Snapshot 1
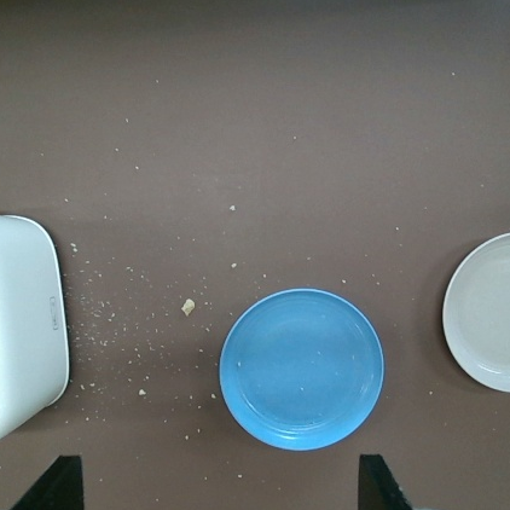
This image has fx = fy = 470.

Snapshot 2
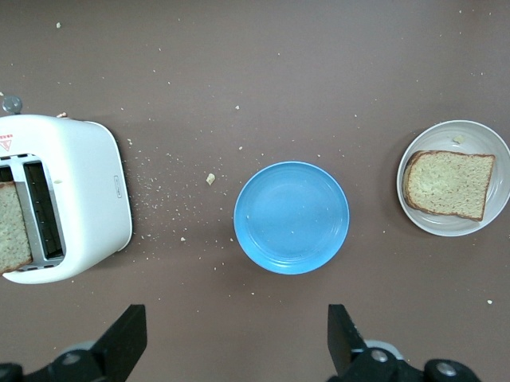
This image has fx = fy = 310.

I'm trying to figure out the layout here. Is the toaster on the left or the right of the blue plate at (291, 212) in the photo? Left.
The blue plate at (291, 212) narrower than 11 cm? No.
